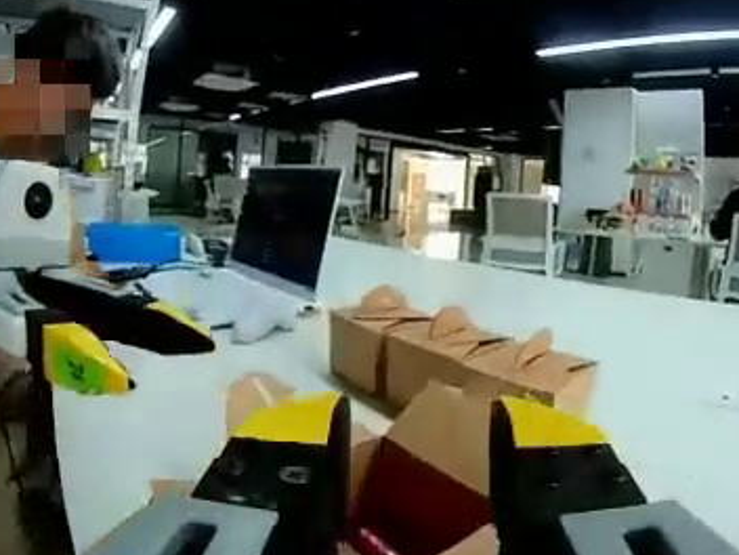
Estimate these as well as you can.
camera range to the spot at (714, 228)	202 cm
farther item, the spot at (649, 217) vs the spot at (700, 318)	The spot at (649, 217)
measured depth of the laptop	87 cm
